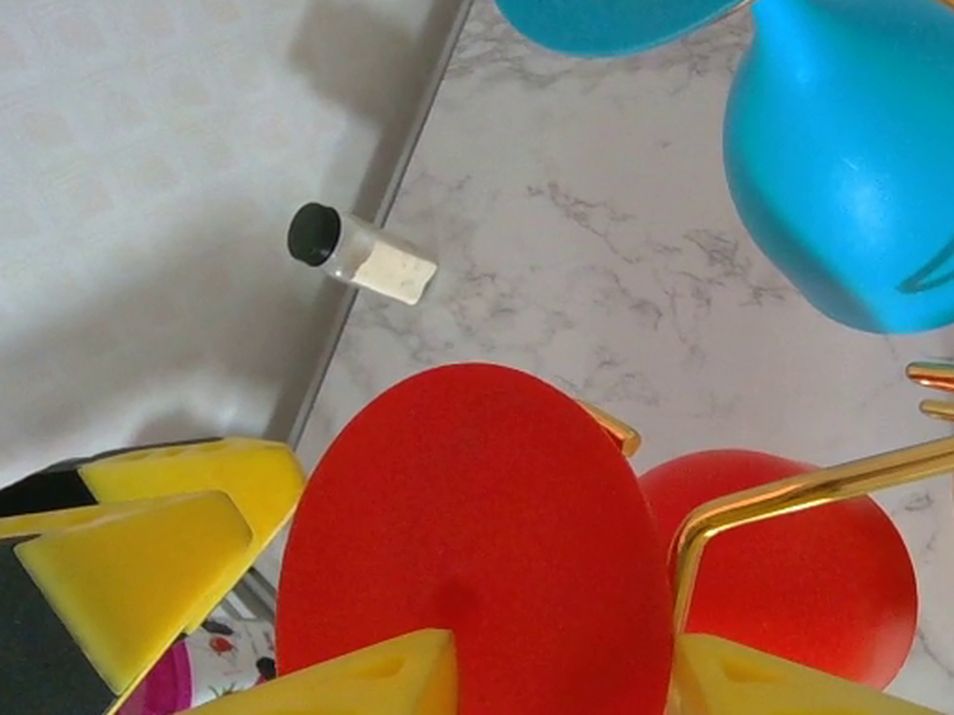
<question>How wide is the small vial, so I know how far to open the claw?</question>
<answer>4.4 centimetres</answer>
<question>What distance is the small vial from the camera at?</question>
<answer>50.5 centimetres</answer>
<question>length the small vial please</question>
<answer>10.7 centimetres</answer>
